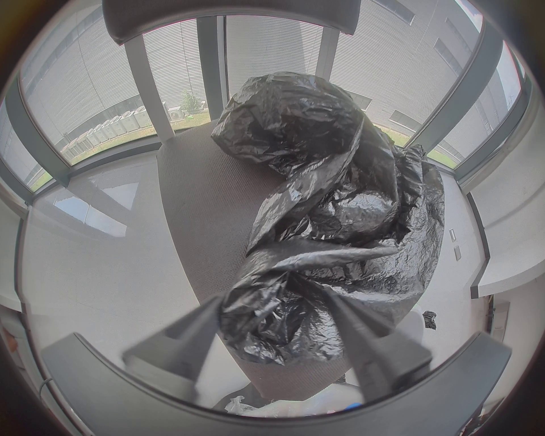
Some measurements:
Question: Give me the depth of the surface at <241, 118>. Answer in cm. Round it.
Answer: 11 centimeters

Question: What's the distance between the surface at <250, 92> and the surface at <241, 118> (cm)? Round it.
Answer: 3 centimeters

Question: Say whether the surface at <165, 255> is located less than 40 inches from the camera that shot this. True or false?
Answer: True

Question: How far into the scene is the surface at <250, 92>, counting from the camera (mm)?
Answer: 108 millimeters

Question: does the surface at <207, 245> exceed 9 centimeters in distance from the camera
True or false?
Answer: True

